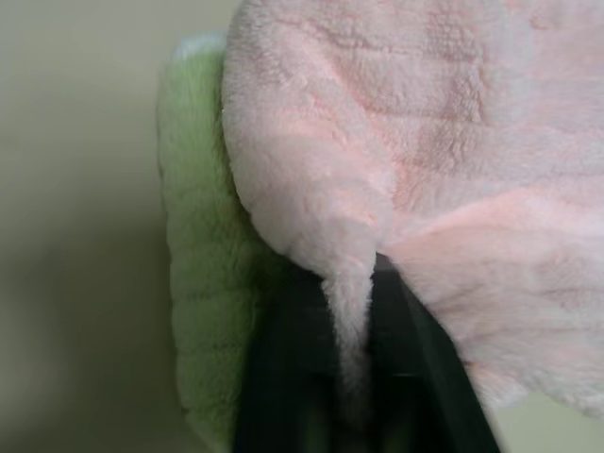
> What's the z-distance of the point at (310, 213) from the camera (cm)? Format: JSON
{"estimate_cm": 7.5}
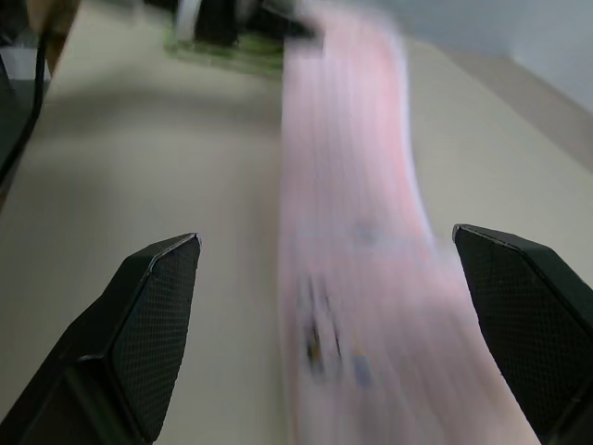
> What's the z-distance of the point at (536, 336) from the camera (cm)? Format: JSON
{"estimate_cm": 6.8}
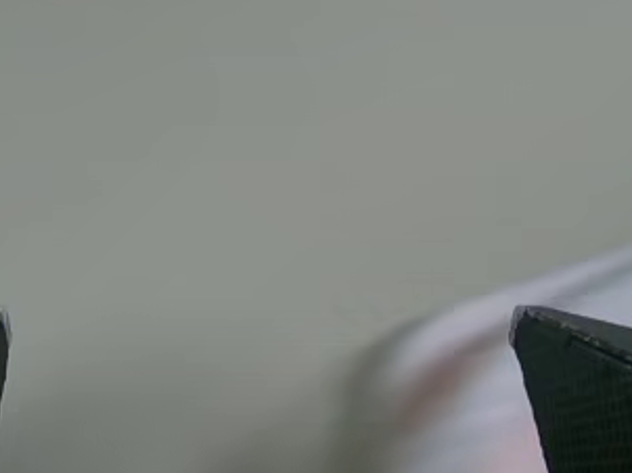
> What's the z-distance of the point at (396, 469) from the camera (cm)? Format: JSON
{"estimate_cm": 16.4}
